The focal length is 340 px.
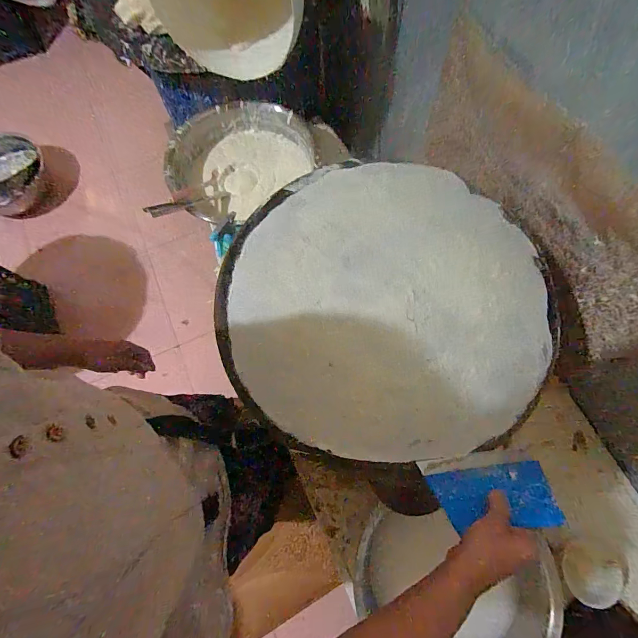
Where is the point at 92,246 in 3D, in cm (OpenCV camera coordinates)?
(-91.8, -29.4, 142.4)

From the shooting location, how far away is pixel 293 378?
1.666ft

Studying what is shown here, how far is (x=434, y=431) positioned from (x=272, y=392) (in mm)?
238

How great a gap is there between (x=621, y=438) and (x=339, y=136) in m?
0.890

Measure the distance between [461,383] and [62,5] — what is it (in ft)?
4.453

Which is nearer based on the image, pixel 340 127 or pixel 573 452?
pixel 573 452

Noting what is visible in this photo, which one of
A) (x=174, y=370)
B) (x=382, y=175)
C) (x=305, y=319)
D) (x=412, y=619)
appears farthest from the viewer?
(x=174, y=370)

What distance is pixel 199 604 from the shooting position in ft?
1.267

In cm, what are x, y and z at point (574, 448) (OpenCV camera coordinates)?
(53.5, 27.2, 68.1)

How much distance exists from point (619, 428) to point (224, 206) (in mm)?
947

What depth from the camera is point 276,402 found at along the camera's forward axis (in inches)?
19.31

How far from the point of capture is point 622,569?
0.574 metres

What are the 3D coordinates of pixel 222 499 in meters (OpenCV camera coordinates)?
(-0.138, 0.262, 0.489)

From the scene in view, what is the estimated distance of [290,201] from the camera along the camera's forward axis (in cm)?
58.6

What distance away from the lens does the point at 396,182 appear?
57.9cm

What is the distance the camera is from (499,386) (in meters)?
0.490

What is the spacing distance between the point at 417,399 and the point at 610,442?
0.444m

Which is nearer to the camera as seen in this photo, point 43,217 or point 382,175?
point 382,175

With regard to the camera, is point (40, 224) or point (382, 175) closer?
point (382, 175)

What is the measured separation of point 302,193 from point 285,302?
19.5cm

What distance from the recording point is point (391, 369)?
1.656 ft

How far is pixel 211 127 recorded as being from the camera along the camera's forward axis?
3.010ft

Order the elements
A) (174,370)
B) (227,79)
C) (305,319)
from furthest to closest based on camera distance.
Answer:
(174,370) → (227,79) → (305,319)
